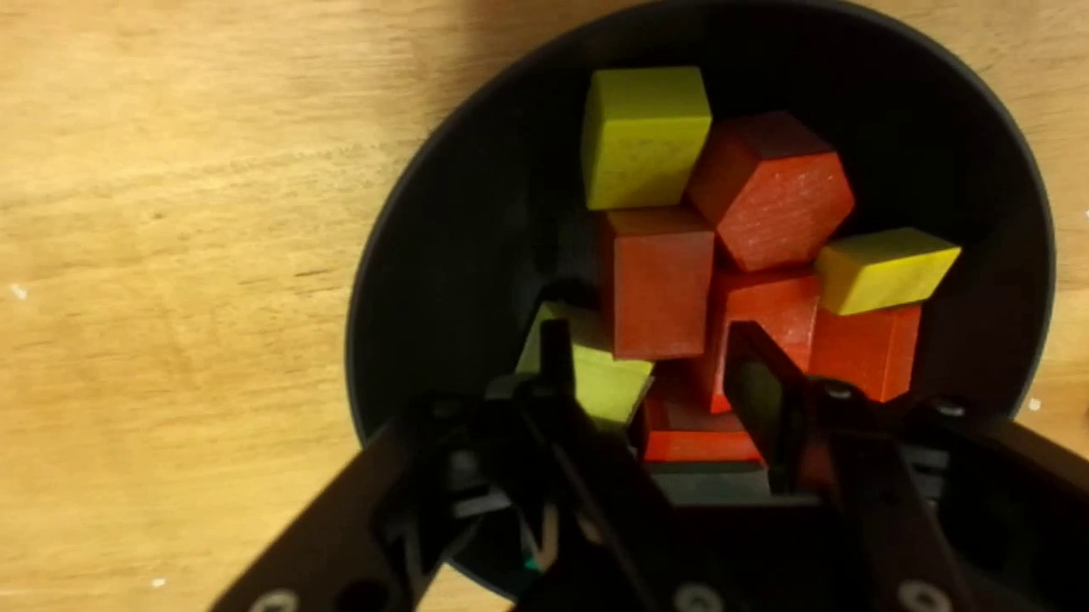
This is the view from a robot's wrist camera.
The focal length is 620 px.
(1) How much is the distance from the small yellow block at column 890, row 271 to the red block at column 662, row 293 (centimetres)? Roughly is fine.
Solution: 6 centimeters.
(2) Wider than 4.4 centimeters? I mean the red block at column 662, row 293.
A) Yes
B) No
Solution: B
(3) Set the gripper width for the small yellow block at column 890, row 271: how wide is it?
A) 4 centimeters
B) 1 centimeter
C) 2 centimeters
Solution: C
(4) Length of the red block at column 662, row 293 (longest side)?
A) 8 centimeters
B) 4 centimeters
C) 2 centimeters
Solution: B
